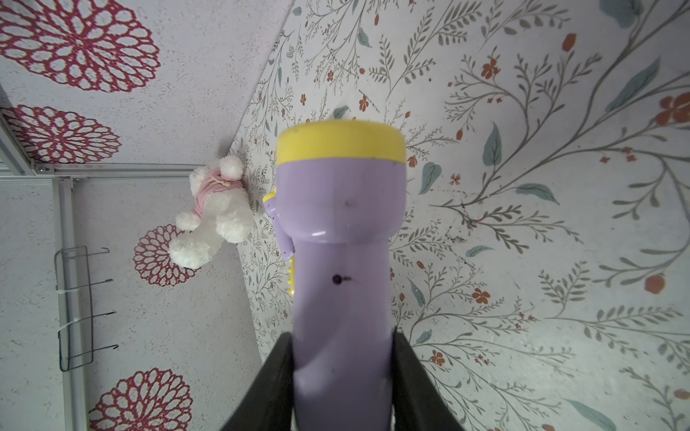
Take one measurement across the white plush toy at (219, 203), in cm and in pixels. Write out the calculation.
Physical span: about 24.7 cm
Edges: (200, 266), (235, 156)
Span in the image = sqrt((235 - 200)^2 + (266 - 156)^2) = 115 px
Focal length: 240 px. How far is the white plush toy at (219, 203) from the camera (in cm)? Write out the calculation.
Distance = focal length * physical span / span in the image = 240 * 24.7 / 115 = 51.5 cm
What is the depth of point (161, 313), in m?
0.647
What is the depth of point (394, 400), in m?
0.084
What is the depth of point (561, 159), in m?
0.171
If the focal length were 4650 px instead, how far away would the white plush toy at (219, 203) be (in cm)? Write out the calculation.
Distance = focal length * physical span / span in the image = 4650 * 24.7 / 115 = 998.7 cm
